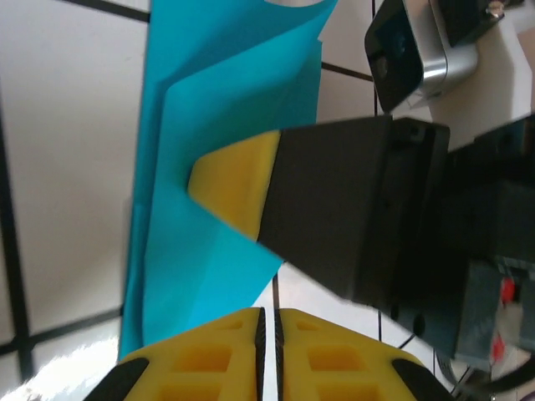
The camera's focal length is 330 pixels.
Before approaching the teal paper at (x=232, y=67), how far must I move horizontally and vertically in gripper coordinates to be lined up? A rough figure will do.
left by 1 centimeter, then up by 6 centimeters

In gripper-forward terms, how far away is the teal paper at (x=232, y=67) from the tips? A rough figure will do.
7 centimeters

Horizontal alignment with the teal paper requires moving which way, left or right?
left

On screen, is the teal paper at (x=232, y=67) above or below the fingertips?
above

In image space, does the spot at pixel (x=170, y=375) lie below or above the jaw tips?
below

